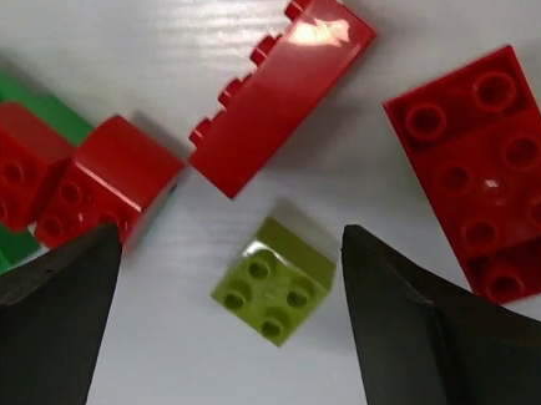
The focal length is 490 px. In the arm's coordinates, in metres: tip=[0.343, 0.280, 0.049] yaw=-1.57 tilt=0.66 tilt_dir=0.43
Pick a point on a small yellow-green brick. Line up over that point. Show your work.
Small yellow-green brick: at (274, 277)
Spot straight below the gripper: (261, 201)
Offset right in the picture ≈ 0.010 m
Offset up in the picture ≈ -0.020 m
Picture right, in the arm's axes = (cos(yaw), sin(yaw)) = (cos(-1.57), sin(-1.57)) = (0.001, -1.000)
Picture up, in the arm's axes = (-sin(yaw), cos(yaw)) = (1.000, 0.001)
Move = offset right × picture right + offset up × picture up = 0.010 × (0.001, -1.000) + (-0.020) × (1.000, 0.001) = (-0.020, -0.010) m
Goal = tip + move = (0.343, 0.280) + (-0.020, -0.010) = (0.323, 0.270) m
Length of the move = √((-0.020)² + (-0.010)²) = 0.022 m
Lined up before the move (within 0.02 m)? 0.022 ≥ 0.02, so no
